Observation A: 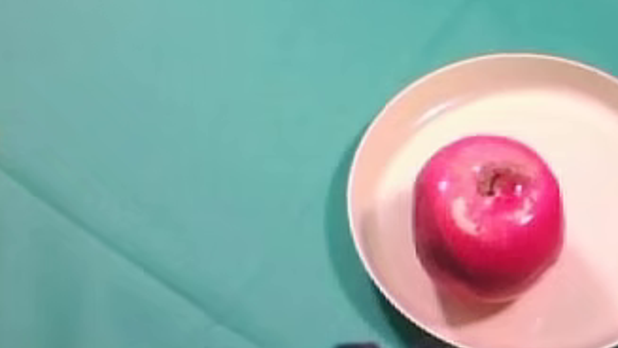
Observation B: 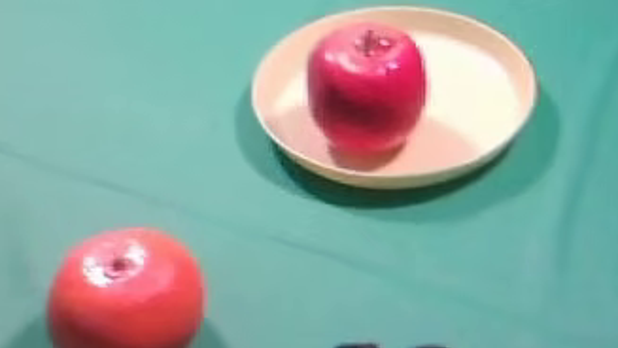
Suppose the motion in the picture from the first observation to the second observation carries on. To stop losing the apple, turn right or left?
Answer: left
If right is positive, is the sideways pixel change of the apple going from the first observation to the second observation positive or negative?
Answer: negative
